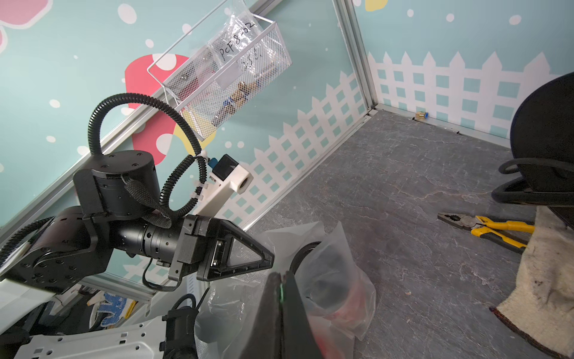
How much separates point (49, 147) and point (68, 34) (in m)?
0.233

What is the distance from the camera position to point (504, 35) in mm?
342

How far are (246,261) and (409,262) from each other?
318 millimetres

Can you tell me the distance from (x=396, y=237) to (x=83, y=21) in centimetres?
73.7

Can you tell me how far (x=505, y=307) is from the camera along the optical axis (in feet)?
0.934

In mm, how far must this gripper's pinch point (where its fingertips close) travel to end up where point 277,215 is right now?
536

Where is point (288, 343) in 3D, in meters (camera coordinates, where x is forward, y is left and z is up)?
(0.058, -0.002, -0.046)

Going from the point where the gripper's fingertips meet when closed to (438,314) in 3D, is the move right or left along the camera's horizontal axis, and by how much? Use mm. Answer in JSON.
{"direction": "right", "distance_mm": 249}

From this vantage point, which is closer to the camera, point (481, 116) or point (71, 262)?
point (71, 262)

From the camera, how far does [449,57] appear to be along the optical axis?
1.429 ft

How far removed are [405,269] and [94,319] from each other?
1.090m

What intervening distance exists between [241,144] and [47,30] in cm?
42.9

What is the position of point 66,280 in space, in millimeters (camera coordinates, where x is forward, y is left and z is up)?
(222, 238, -110)

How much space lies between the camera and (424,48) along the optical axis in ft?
1.536

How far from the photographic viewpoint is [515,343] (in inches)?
10.58

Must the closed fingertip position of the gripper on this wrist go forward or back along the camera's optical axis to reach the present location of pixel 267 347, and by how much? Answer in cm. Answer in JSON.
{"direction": "back", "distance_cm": 3.8}

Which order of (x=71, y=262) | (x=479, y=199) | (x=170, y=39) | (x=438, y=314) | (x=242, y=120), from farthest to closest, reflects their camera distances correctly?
(x=242, y=120) → (x=170, y=39) → (x=479, y=199) → (x=438, y=314) → (x=71, y=262)

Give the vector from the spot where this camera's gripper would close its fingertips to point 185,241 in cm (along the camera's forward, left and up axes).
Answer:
(12.2, 10.5, -1.8)

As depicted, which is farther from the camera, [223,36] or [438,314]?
[223,36]

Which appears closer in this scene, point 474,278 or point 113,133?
point 474,278

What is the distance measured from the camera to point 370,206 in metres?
0.488

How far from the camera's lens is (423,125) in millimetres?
546

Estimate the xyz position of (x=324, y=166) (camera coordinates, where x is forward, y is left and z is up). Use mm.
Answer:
(648, -135, 22)

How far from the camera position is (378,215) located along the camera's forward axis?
46.4cm

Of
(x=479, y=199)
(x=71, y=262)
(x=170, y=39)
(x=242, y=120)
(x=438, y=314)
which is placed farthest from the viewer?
(x=242, y=120)

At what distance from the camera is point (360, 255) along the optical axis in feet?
1.417

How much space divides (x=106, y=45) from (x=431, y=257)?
0.747 m
